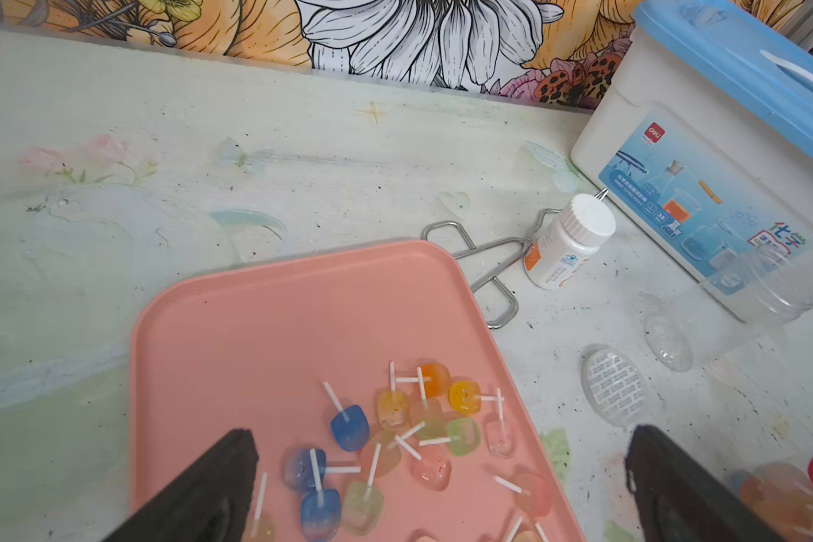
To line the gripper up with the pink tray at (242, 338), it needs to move 134 mm to the left.
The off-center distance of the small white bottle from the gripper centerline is 109 mm to the right.
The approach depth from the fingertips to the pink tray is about 135 mm.
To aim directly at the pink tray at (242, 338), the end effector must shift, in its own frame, down.
